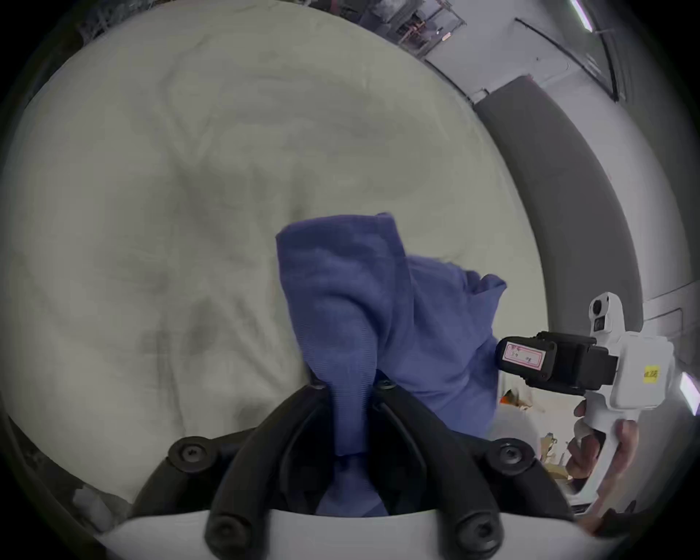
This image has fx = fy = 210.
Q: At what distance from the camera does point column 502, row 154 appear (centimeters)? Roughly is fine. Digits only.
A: 80
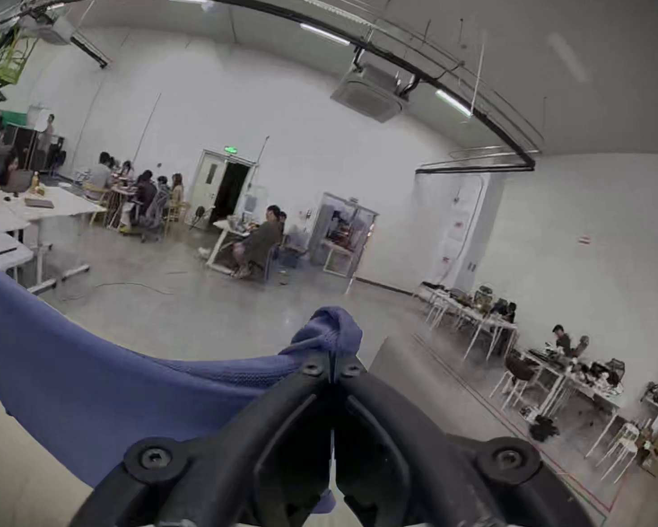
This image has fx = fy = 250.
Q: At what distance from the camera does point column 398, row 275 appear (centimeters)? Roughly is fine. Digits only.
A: 763
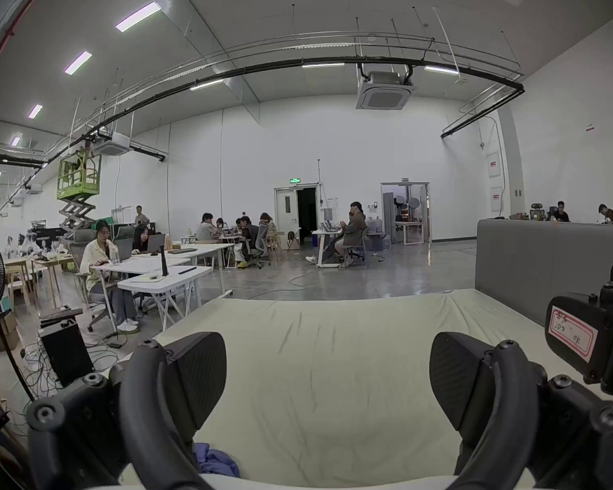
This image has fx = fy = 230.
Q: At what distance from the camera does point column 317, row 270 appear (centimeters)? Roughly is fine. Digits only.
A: 451
